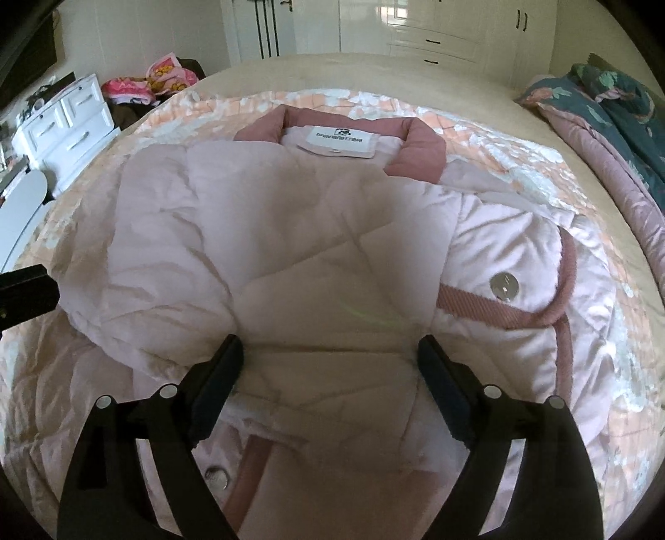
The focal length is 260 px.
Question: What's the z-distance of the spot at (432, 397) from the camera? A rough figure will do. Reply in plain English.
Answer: Depth: 9 centimetres.

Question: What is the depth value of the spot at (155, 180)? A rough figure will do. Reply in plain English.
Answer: Around 14 centimetres.

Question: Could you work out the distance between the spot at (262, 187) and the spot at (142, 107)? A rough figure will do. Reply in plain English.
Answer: Best guess: 163 centimetres.

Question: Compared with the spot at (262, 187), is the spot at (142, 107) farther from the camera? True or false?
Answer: True

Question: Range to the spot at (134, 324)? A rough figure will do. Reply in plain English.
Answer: Its depth is about 9 centimetres.

